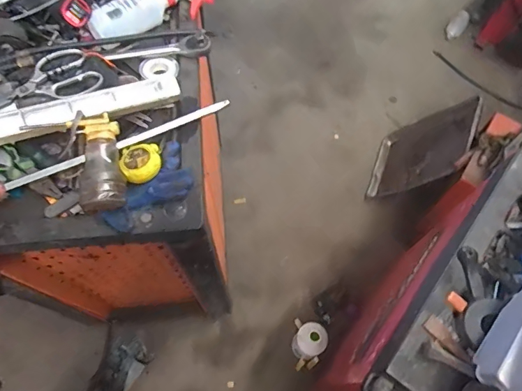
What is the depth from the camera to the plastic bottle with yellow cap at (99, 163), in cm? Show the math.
Opposite edges: (102, 113), (101, 211)
Real size across the line of sight ≈ 15.2 cm
Apparent size = √((102 - 101)² + (211 - 113)²) = 98 px
Focal length ≈ 420 px
Distance from the camera = focal length · real size / apparent size = 420 · 15.2 / 98 = 65.1 cm
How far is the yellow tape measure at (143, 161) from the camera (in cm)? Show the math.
Opposite edges: (118, 163), (162, 163)
Real size across the line of sight ≈ 7.2 cm
Apparent size = 162 - 118 = 44 px
Distance from the camera = focal length · real size / apparent size = 420 · 7.2 / 44 = 68.7 cm
